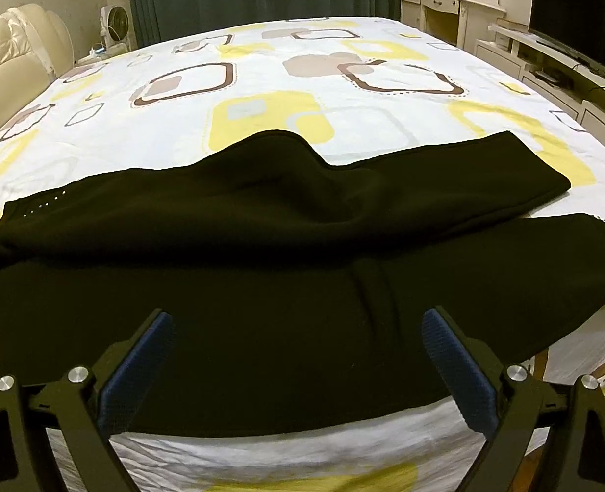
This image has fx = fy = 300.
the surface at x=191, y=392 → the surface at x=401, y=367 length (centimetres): 13.0
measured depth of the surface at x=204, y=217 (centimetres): 22.7
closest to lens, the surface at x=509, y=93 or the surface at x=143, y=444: surface at x=143, y=444
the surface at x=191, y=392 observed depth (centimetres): 16.3
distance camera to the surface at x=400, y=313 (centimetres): 19.1
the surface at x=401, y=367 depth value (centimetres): 16.9
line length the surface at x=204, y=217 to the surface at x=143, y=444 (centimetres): 17.6
